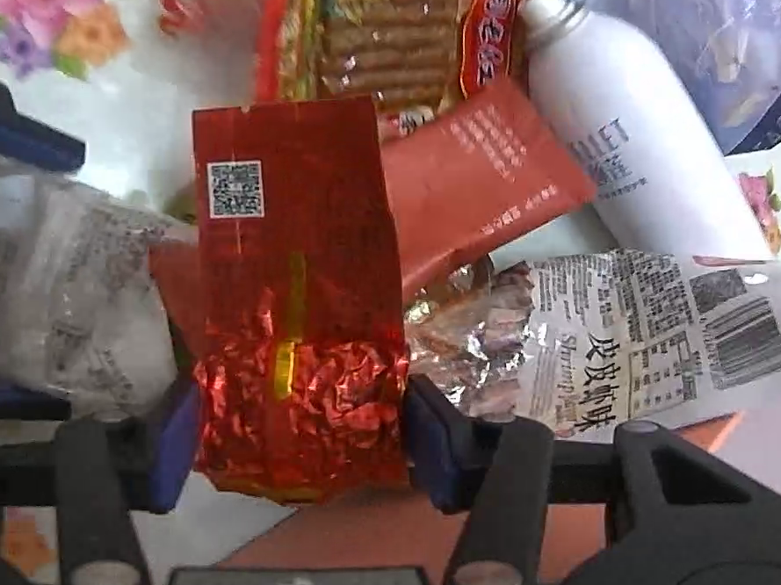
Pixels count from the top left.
If a flash went off at the camera, which object would its light reach last, the red foil packet @ column 293, row 255 or the white spray bottle @ column 632, row 114?
A) the red foil packet
B) the white spray bottle
B
If this photo were flipped left-to-right, on which side would the white shrimp-flavour packet @ column 658, row 334 appear, left or right?
A) right
B) left
B
Moving the red foil packet @ column 293, row 255 and the red pouch only sideways so that one eclipses the other as seen from the camera, which does the eclipsing, the red foil packet @ column 293, row 255 or the red pouch?
A) the red pouch
B) the red foil packet
B
Swiping on a touchscreen showing this image from the red foil packet @ column 293, row 255 straight over to the white spray bottle @ column 632, row 114, would the swipe go right or left?
A) right
B) left
A
When a scanner sweeps this picture from top to bottom, does it reach the white shrimp-flavour packet @ column 658, row 334 later than the red pouch?
A) yes
B) no
A
Which side of the white spray bottle @ column 632, row 114, left or right in the image, would need padding to protect it from a sideways knock against the red foil packet @ column 293, row 255?
A) right
B) left
B
